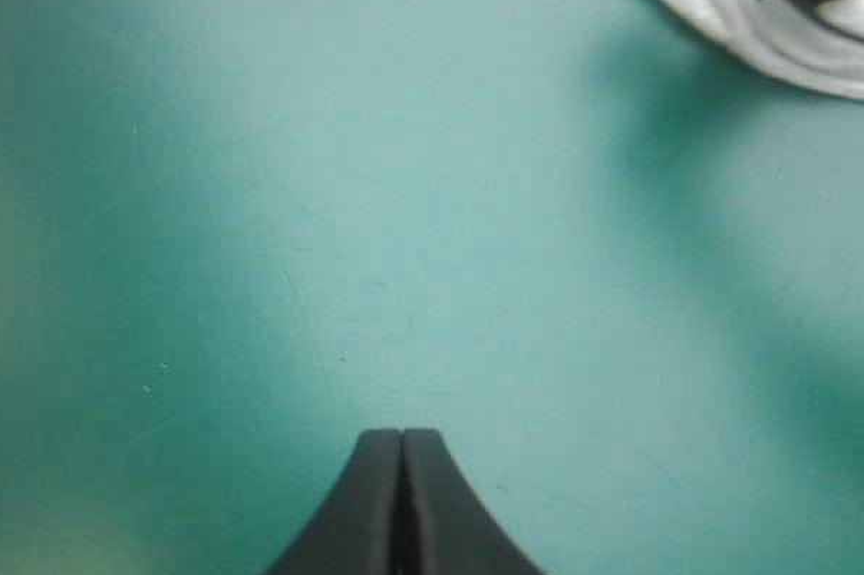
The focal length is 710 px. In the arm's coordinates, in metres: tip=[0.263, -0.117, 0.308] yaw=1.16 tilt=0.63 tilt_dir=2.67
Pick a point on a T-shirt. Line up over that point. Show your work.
T-shirt: pixel (792, 49)
Spot straight below the gripper: (382, 484)
Offset right in the image ≈ 0.239 m
Offset up in the image ≈ 0.236 m
Image right, in the arm's axes = (cos(yaw), sin(yaw)) = (cos(1.16), sin(1.16)) = (0.399, 0.917)
Image up, in the arm's axes = (-sin(yaw), cos(yaw)) = (-0.917, 0.399)
Move = offset right · image right + offset up · image up = 0.239 · (0.399, 0.917) + 0.236 · (-0.917, 0.399) = (-0.121, 0.313) m
Target = tip + move = (0.263, -0.117) + (-0.121, 0.313) = (0.142, 0.196) m
Length of the move = √((-0.121)² + 0.313²) = 0.336 m
Lined up before moving (within 0.02 m)? 0.336 ≥ 0.02, so no
